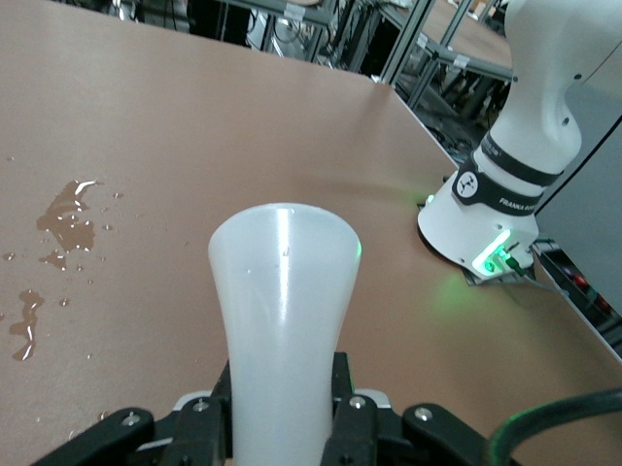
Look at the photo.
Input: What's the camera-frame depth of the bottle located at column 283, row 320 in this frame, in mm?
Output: Around 120 mm.
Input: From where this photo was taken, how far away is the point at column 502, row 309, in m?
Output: Somewhere near 0.573 m.
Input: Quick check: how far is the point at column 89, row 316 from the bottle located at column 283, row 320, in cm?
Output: That's roughly 32.2 cm.
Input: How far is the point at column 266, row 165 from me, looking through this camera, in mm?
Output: Roughly 633 mm from the viewpoint.
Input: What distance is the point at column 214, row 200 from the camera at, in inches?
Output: Approximately 20.9 in.
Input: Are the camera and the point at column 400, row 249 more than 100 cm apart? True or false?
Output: false
